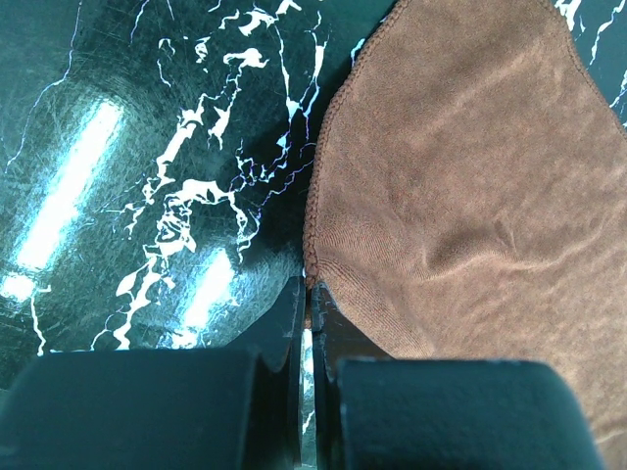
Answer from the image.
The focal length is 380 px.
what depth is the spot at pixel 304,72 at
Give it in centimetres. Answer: Around 22 cm.
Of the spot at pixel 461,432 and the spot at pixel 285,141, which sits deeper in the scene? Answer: The spot at pixel 285,141 is more distant.
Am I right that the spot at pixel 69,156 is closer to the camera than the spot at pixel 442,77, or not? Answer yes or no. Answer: Yes.
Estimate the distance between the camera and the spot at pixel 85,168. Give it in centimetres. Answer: Close to 20 cm.
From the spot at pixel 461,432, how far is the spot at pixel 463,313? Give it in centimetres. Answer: I'd say 29 cm.
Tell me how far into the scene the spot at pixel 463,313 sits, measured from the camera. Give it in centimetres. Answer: I'd say 30 cm.
